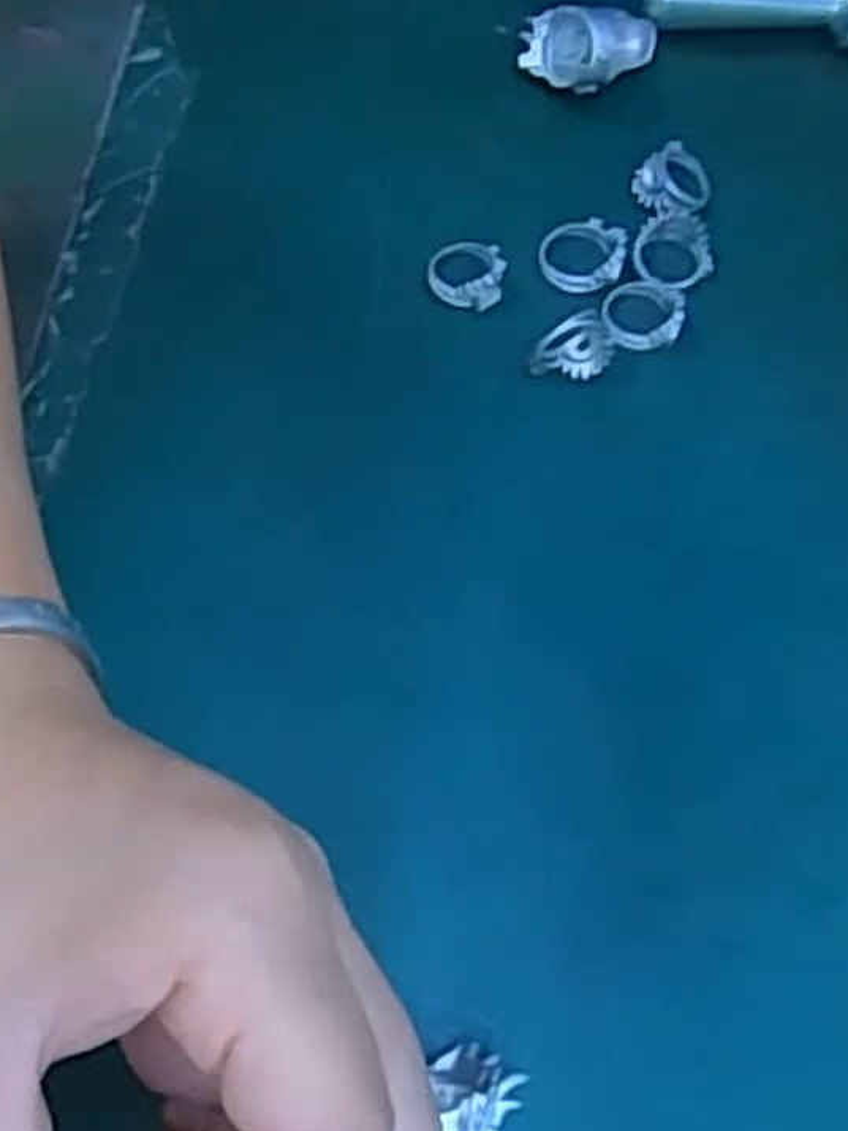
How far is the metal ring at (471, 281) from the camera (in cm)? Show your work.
Edges: (424, 271), (506, 271)
True size ≈ 2.3 cm
Size in pixels = 506 − 424 = 82 px
Focal length ≈ 1210 px
Distance = focal length × true size ÷ size in pixels = 1210 × 2.3 ÷ 82 = 33.9 cm
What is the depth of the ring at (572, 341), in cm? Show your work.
Edges: (531, 354), (615, 354)
True size ≈ 2.3 cm
Size in pixels = 615 − 531 = 84 px
Distance = focal length × true size ÷ size in pixels = 1210 × 2.3 ÷ 84 = 33.1 cm
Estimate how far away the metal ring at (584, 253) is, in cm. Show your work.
Edges: (537, 255), (626, 255)
True size ≈ 2.5 cm
Size in pixels = 626 − 537 = 89 px
Distance = focal length × true size ÷ size in pixels = 1210 × 2.5 ÷ 89 = 34.0 cm
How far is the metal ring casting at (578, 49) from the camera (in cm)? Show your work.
Edges: (517, 37), (656, 46)
True size ≈ 4.2 cm
Size in pixels = √((656 − 517)² + (46 − 37)²) = 139 px
Distance = focal length × true size ÷ size in pixels = 1210 × 4.2 ÷ 139 = 36.6 cm
